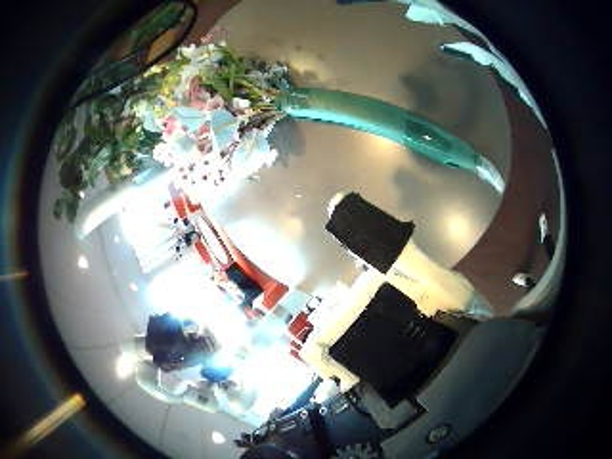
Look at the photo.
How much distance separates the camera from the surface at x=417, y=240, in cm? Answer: approximately 17cm
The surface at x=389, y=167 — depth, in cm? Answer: approximately 15cm
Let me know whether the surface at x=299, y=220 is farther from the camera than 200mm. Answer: yes
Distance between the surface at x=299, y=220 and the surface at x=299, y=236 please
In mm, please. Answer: approximately 41mm
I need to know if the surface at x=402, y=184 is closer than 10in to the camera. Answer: yes
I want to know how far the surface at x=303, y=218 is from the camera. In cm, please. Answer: approximately 28cm
